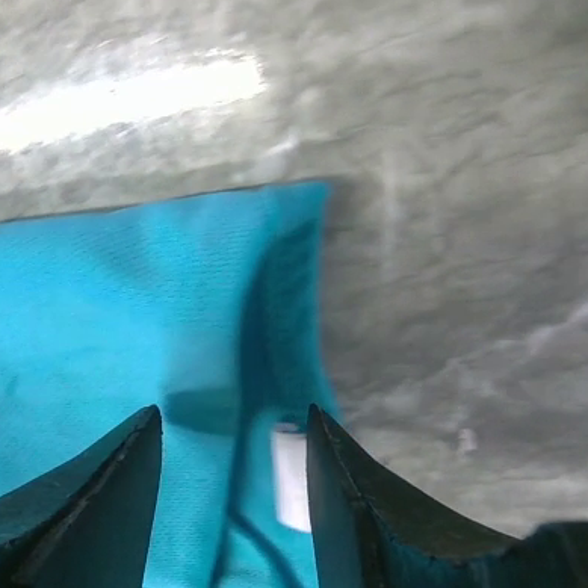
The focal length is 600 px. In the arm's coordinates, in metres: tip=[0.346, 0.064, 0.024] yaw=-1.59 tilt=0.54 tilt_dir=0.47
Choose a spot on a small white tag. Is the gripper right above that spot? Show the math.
Small white tag: at (289, 443)
Where the gripper would land: (233, 419)
Gap right in the image ≈ 0.014 m
Gap up in the image ≈ -0.006 m
Image right, in the arm's axes = (cos(yaw), sin(yaw)) = (cos(-1.59), sin(-1.59)) = (-0.019, -1.000)
Image up, in the arm's axes = (-sin(yaw), cos(yaw)) = (1.000, -0.019)
Move = gap right * image right + gap up * image up = 0.014 * (-0.019, -1.000) + (-0.006) * (1.000, -0.019) = (-0.006, -0.014) m
Target = tip + move = (0.346, 0.064) + (-0.006, -0.014) = (0.340, 0.050) m
Length of the move = sqrt((-0.006)^2 + (-0.014)^2) = 0.015 m
Lined up (within 0.02 m)? 0.015 < 0.02, so yes
